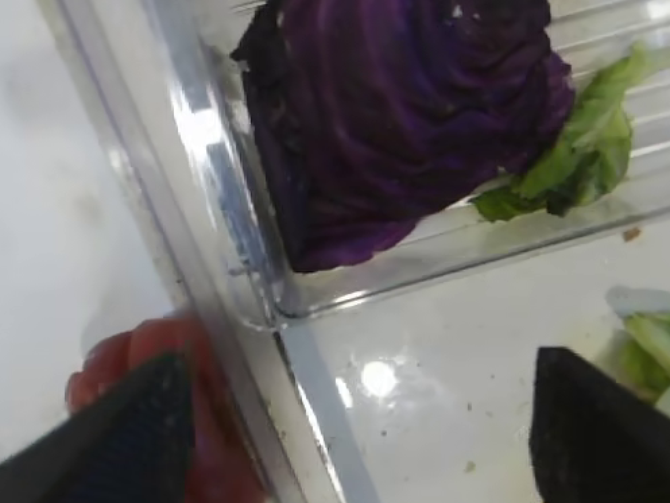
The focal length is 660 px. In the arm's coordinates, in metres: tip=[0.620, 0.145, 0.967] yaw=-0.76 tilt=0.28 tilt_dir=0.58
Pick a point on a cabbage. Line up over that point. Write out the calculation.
Cabbage: pixel (406, 78)
Going straight down, the gripper lands at: (335, 282)
Offset right in the picture ≈ 0.020 m
Offset up in the picture ≈ 0.069 m
Picture right, in the arm's axes = (cos(yaw), sin(yaw)) = (cos(-0.76), sin(-0.76)) = (0.725, -0.689)
Picture up, in the arm's axes = (-sin(yaw), cos(yaw)) = (0.689, 0.725)
Move = offset right · picture right + offset up · picture up = 0.020 · (0.725, -0.689) + 0.069 · (0.689, 0.725) = (0.062, 0.036) m
Goal = tip + move = (0.620, 0.145) + (0.062, 0.036) = (0.682, 0.181) m
Distance to move = √(0.062² + 0.036²) = 0.072 m
Lined up already (within 0.02 m)? 0.072 ≥ 0.02, so no
